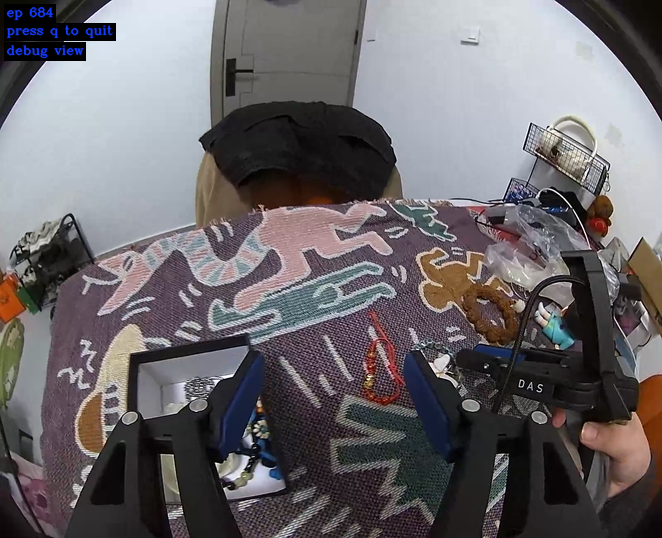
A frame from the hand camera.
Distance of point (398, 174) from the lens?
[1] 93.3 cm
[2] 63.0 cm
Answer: 2
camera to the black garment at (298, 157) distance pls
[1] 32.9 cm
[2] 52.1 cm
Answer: 2
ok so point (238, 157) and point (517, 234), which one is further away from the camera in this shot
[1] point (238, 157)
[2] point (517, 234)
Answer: 1
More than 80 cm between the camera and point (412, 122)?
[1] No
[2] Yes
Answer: 2
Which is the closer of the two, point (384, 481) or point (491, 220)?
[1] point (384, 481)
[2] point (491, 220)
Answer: 1
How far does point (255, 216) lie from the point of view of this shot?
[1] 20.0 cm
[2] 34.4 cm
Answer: 2
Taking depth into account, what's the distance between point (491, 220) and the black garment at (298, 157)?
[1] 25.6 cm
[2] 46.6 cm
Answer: 2
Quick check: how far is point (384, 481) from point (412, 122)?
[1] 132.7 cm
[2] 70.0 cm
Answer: 1
